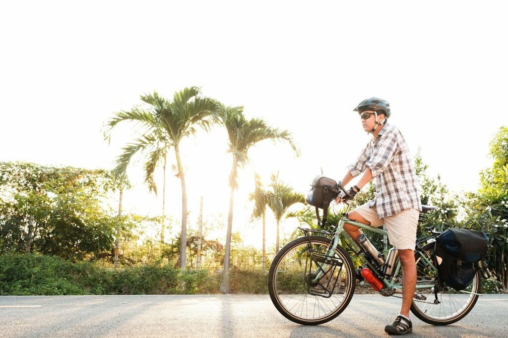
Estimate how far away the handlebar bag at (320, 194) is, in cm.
364.1
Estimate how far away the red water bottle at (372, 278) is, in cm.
365.0
